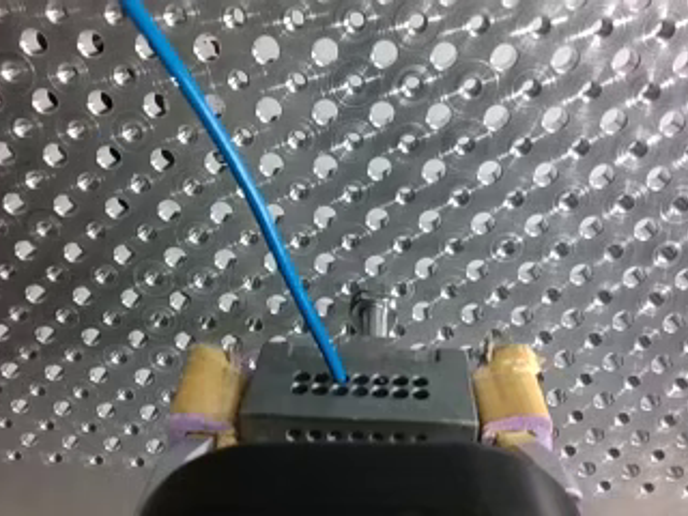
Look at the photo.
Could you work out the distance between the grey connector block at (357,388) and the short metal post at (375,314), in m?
0.134
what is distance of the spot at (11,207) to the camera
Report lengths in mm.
253
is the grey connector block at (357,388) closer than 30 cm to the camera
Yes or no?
Yes.
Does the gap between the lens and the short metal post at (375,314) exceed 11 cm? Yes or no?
Yes.
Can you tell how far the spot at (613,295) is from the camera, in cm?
25.3
